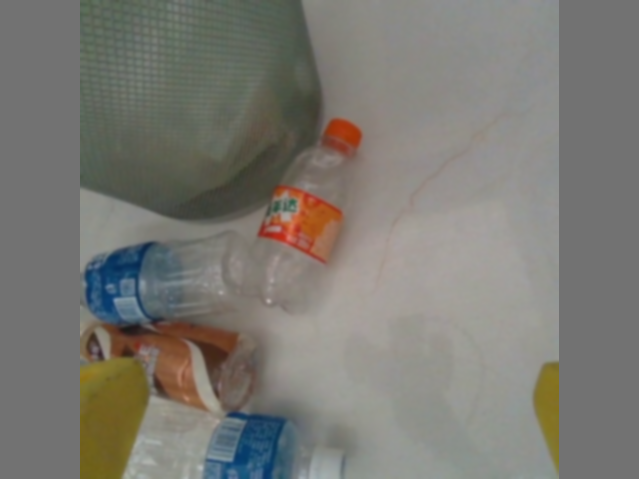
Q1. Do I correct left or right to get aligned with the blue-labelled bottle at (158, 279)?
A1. From what I can see, left.

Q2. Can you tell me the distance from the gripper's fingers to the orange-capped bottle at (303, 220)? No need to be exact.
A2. The fingertips are 20 cm from the orange-capped bottle at (303, 220).

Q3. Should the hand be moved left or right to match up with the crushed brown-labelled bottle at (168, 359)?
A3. Confirmed: left.

